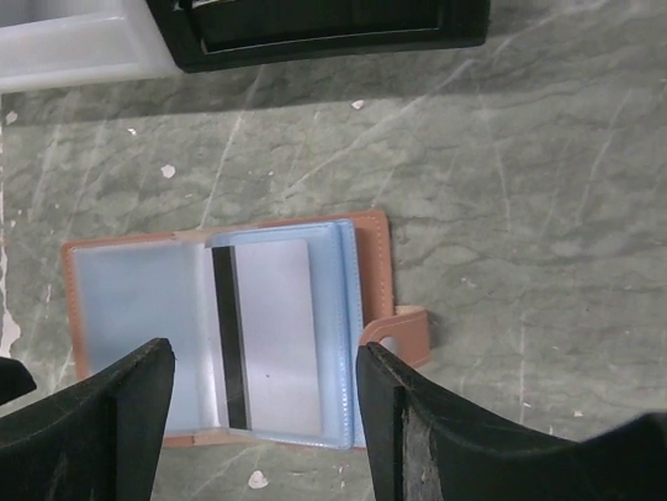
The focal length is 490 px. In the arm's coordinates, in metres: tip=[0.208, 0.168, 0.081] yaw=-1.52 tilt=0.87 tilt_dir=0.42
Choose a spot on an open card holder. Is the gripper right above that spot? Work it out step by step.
Open card holder: at (127, 310)
Going straight down, the gripper lands at: (328, 322)
Offset right in the image ~ -0.102 m
Offset up in the image ~ 0.000 m
Image right, in the arm's axes = (cos(yaw), sin(yaw)) = (cos(-1.52), sin(-1.52)) = (0.051, -0.999)
Image up, in the arm's axes = (-sin(yaw), cos(yaw)) = (0.999, 0.051)
Move = offset right * image right + offset up * image up = -0.102 * (0.051, -0.999) + 0.000 * (0.999, 0.051) = (-0.005, 0.102) m
Goal = tip + move = (0.208, 0.168) + (-0.005, 0.102) = (0.203, 0.270) m
Length of the move = sqrt((-0.005)**2 + 0.102**2) = 0.102 m
Lined up (within 0.02 m)? 0.102 >= 0.02, so no
